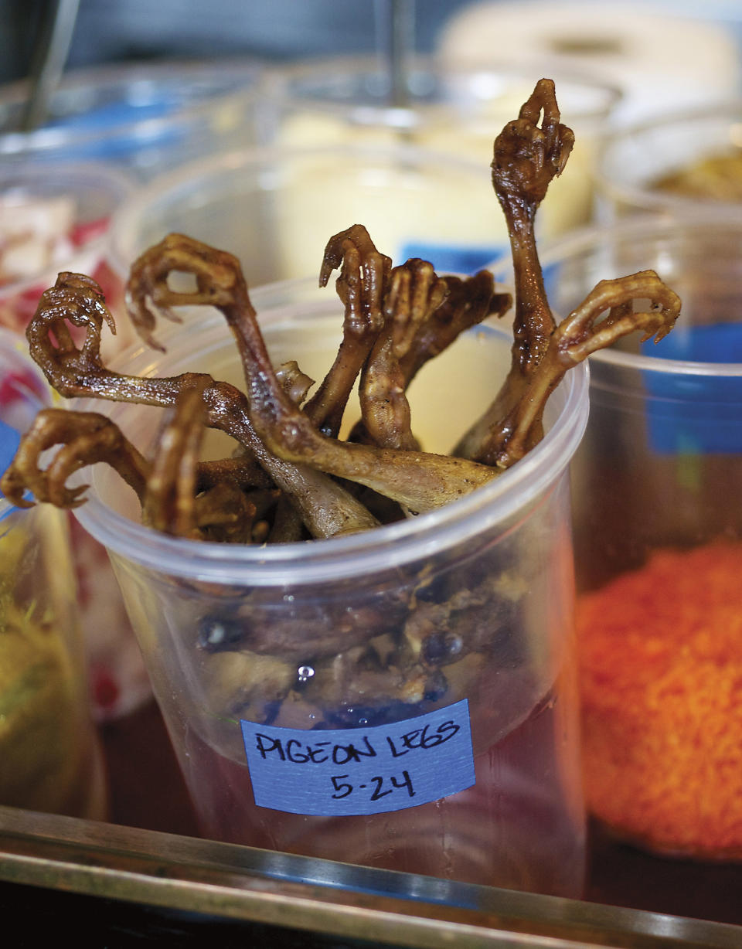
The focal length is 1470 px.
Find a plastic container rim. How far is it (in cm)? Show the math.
Pixel: (363, 543)
Endpoints: (113, 550), (568, 463)
Span in pixels = √((568 − 113)² + (550 − 463)²) = 463 px
Physical span ≈ 9.7 cm
Depth = focal length × physical span / span in pixels = 1470 × 9.7 / 463 = 30.8 cm
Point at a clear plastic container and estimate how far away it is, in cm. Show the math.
Pixel: (371, 642)
Endpoints: (205, 315), (495, 885)
Span in pixels = √((495 − 205)² + (885 − 315)²) = 640 px
Physical span ≈ 14.5 cm
Depth = focal length × physical span / span in pixels = 1470 × 14.5 / 640 = 33.3 cm
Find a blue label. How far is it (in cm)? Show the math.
Pixel: (362, 765)
Endpoints: (250, 774), (471, 753)
Span in pixels = √((471 − 250)² + (774 − 753)²) = 222 px
Physical span ≈ 5.0 cm
Depth = focal length × physical span / span in pixels = 1470 × 5.0 / 222 = 33.1 cm
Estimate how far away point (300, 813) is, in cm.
34.2
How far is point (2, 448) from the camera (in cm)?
40.8
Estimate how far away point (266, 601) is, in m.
0.312
